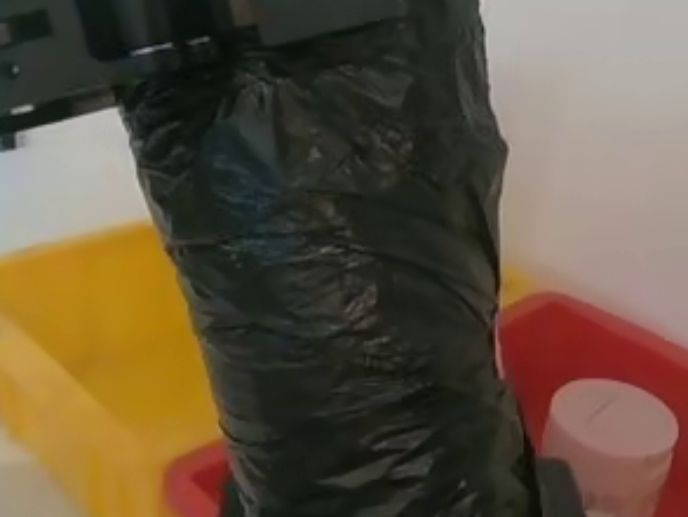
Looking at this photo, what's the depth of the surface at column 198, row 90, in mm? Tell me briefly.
Measured from the camera, the surface at column 198, row 90 is 119 mm away.
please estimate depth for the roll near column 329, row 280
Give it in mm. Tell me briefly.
From the lens, the roll near column 329, row 280 is about 140 mm away.
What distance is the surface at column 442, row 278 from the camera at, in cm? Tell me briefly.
The camera is separated from the surface at column 442, row 278 by 14.3 cm.
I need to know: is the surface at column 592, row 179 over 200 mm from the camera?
yes
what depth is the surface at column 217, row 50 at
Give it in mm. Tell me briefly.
The surface at column 217, row 50 has a depth from the camera of 113 mm.
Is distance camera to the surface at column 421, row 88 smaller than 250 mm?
yes
